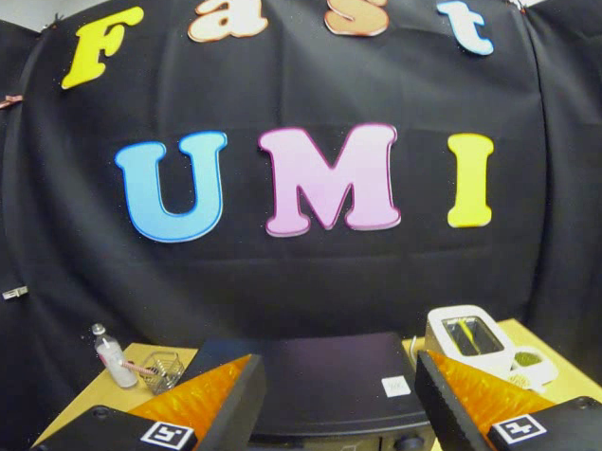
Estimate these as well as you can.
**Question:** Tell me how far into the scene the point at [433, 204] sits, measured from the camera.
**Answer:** About 851mm.

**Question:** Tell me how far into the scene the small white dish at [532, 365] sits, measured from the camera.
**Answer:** About 441mm.

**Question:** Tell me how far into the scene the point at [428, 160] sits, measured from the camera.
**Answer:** About 832mm.

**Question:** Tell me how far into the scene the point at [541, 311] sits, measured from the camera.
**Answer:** About 856mm.

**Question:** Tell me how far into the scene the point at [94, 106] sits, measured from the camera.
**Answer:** About 776mm.

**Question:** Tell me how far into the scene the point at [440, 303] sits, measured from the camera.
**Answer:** About 897mm.

